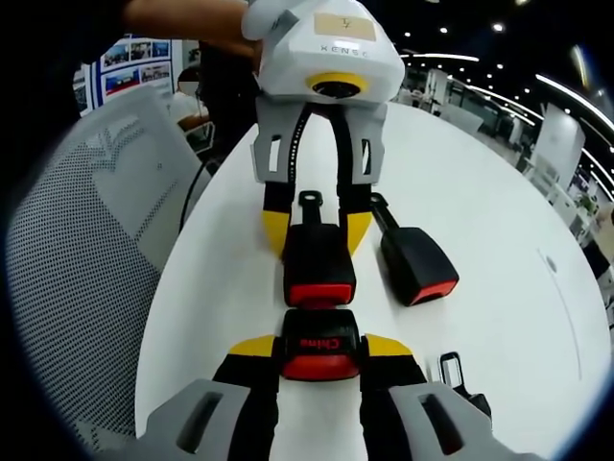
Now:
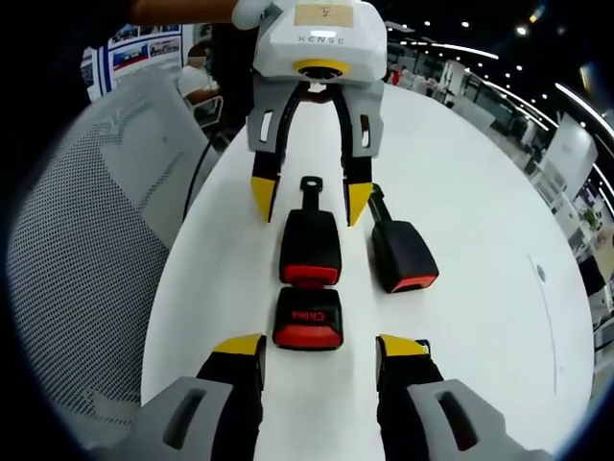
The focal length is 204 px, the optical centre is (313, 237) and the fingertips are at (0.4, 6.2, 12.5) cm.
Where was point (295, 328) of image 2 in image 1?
[304, 359]
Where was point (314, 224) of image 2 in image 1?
[317, 238]
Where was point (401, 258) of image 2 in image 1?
[417, 267]
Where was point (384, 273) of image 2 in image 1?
[399, 284]
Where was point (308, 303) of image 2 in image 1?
[316, 329]
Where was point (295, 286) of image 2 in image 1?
[303, 308]
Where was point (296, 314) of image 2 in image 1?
[306, 342]
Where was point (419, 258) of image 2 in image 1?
[437, 265]
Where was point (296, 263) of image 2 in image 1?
[303, 283]
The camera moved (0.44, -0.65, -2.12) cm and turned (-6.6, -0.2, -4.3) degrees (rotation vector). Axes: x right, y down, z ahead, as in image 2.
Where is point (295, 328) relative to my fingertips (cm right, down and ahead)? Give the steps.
In image 1: (304, 359)
Lens distortion: too large to triangulate
Estimated depth ≈ 13.1 cm
Right of the camera ≈ -1.3 cm
Down from the camera ≈ 6.3 cm
From the fingertips = (right, down, depth) - fingertips = (-1.3, 6.3, 13.1) - (0.4, 6.2, 12.5) = (-1.7, 0.1, 0.6) cm
Between the fingers? maybe
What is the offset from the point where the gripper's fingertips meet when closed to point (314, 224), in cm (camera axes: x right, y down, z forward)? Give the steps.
In image 1: (317, 238)
Lens distortion: small
With the camera's turn undone = (317, 238) rotated by (6.6, 0.2, 4.3) degrees = (319, 215)
Parallax in y = 215 - 224 = -9 px, too small to triangulate
Estimated depth ≈ 19.0 cm
Right of the camera = (x - centre x) * depth / focal length = (314 - 313) * 19.0 / 204 = 0.1 cm
Down from the camera = (y - centre y) * depth / focal length = (224 - 237) * 19.0 / 204 = -1.2 cm
From the fingertips = (right, down, depth) - fingertips = (0.1, -1.2, 19.0) - (0.4, 6.2, 12.5) = (-0.3, -7.4, 6.5) cm
Between the fingers? no
